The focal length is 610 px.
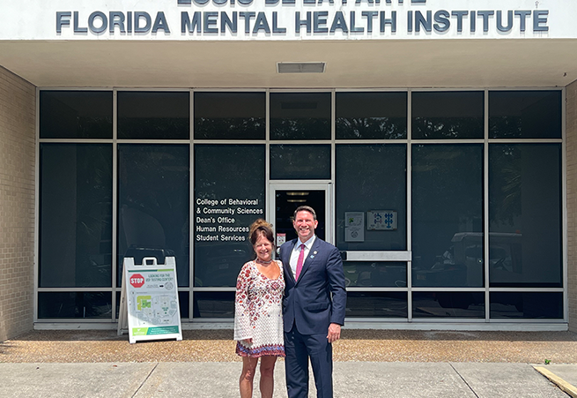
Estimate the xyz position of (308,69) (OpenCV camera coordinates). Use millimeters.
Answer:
(276, -1763, 8260)

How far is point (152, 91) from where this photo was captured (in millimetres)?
9398

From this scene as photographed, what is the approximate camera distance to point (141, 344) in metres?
8.22

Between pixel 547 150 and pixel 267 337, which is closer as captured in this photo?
pixel 267 337

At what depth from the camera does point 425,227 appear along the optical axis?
932 cm

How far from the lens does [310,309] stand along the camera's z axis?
4840 mm

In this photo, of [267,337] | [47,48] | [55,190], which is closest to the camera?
[267,337]

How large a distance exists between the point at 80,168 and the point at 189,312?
9.12 feet

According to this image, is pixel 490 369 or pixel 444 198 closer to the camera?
pixel 490 369

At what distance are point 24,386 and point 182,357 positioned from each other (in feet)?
6.14

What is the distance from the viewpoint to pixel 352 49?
7.38m

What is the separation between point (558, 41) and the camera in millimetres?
7050

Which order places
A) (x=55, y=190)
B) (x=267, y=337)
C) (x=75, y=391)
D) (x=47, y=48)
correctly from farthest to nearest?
(x=55, y=190), (x=47, y=48), (x=75, y=391), (x=267, y=337)

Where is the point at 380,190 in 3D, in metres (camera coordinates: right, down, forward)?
(1.43, -0.14, 9.37)

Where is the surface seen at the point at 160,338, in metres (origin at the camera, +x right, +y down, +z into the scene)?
(-1.78, 1.94, 8.44)

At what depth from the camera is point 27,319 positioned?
9.01m

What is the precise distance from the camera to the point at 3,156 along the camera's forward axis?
8.30m

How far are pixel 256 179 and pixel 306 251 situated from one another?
452 centimetres

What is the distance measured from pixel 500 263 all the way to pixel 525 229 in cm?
64

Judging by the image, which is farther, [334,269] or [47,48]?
[47,48]

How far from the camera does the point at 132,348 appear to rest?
8.02 m

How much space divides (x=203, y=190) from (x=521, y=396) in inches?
212

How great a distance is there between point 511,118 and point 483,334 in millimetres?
3312
